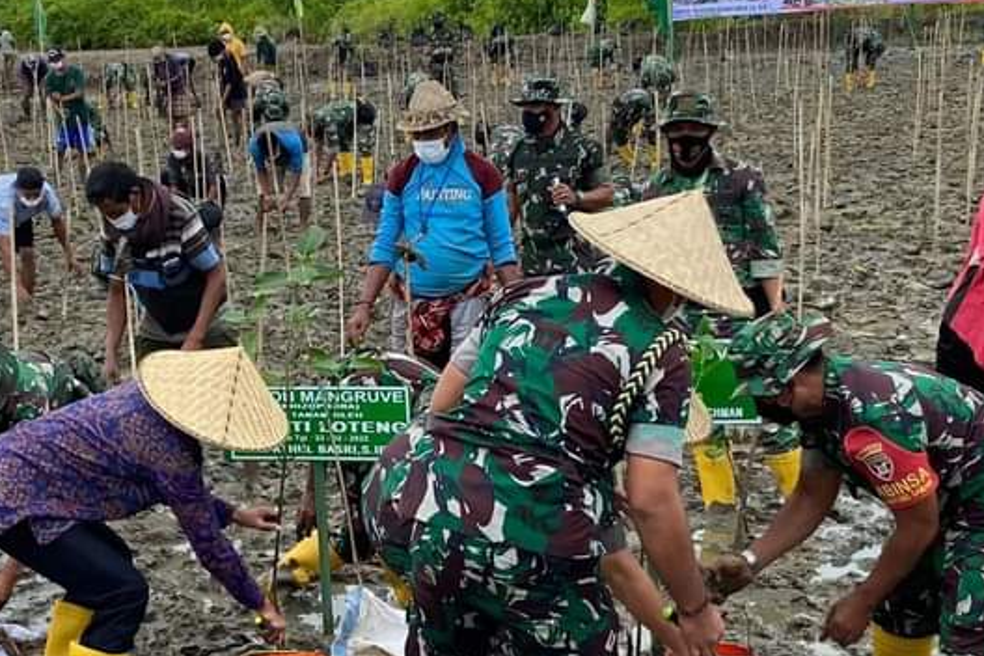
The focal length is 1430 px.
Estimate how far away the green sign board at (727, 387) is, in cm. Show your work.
Edges: (701, 338), (741, 425)
Real size ≈ 28.4 cm
Size in pixels = sqrt((741 - 701)^2 + (425 - 338)^2) = 96 px
Depth = focal length * real size / size in pixels = 1430 * 28.4 / 96 = 423.0 cm
